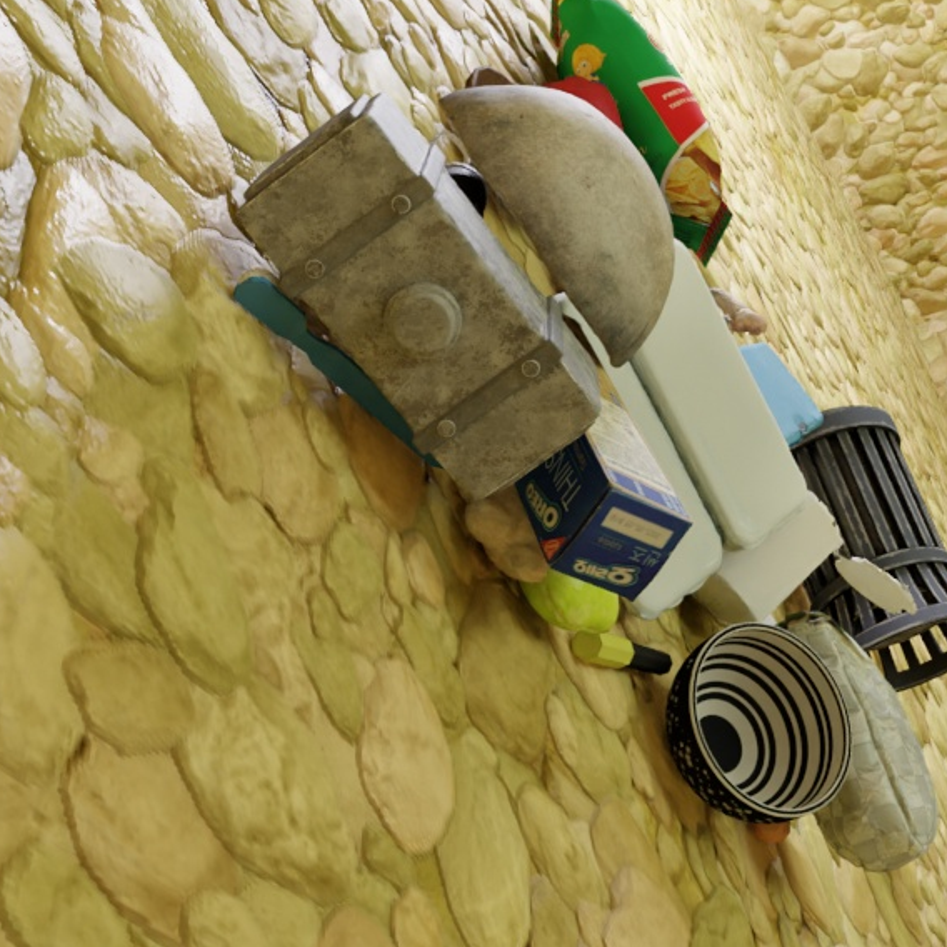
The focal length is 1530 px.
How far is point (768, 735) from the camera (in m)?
0.905
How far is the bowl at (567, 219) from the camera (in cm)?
85.7
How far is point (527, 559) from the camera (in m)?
0.785
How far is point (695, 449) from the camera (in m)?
0.958
